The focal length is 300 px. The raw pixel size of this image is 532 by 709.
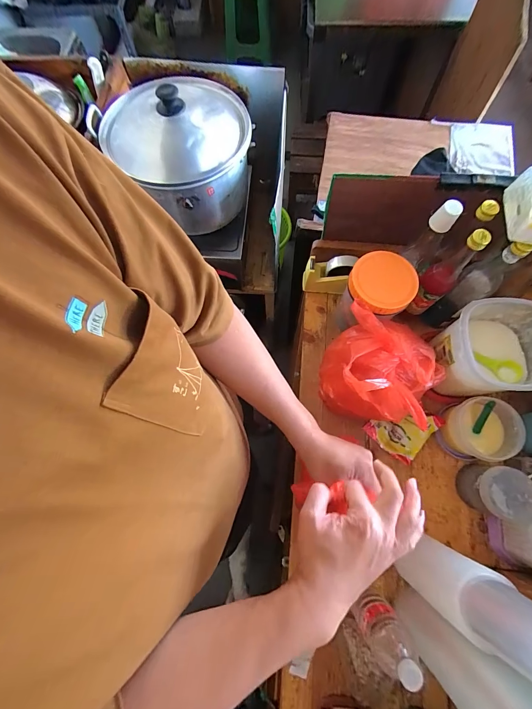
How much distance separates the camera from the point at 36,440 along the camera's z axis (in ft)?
0.54

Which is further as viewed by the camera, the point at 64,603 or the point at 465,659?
the point at 465,659

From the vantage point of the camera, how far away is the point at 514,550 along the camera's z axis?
0.56 metres

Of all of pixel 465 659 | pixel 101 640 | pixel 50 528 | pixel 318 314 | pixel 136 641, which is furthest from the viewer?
pixel 318 314

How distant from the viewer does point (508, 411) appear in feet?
1.91

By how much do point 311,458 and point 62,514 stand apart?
0.960 feet

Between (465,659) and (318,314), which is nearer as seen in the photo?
(465,659)

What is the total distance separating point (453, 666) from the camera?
42.4 centimetres

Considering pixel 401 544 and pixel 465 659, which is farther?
pixel 465 659

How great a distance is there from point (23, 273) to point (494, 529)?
0.83 metres

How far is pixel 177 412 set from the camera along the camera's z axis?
0.844 feet

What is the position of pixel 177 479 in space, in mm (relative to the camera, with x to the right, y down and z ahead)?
(-83, 117, 282)

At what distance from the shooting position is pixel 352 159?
1.00 meters

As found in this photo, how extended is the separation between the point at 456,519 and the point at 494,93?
1.21 metres

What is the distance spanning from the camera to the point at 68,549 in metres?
0.19

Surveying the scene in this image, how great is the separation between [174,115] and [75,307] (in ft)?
2.08

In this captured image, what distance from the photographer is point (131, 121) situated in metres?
0.64

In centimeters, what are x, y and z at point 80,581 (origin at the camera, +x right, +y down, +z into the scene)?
(-12.1, 14.8, 19.6)

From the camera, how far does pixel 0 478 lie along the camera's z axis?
0.15 meters

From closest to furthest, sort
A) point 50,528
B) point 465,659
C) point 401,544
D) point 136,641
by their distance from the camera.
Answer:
point 50,528, point 136,641, point 401,544, point 465,659

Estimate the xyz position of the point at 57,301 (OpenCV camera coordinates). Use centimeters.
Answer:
(-12.3, -3.1, 17.8)

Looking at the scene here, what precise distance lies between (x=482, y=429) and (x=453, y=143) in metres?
0.91

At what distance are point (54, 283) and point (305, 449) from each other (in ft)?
1.11
